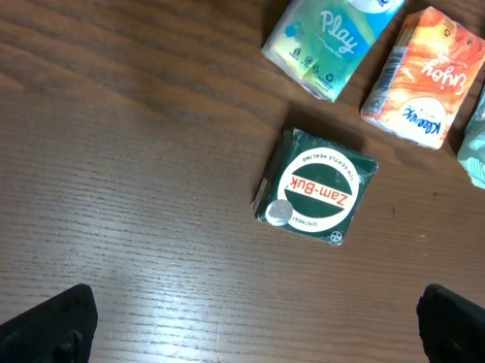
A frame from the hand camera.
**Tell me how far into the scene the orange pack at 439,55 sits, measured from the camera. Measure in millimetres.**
202 millimetres

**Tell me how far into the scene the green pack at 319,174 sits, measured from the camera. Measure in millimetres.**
206 millimetres

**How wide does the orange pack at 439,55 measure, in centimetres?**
5.4 centimetres

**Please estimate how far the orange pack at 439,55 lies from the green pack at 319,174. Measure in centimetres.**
10.3 centimetres

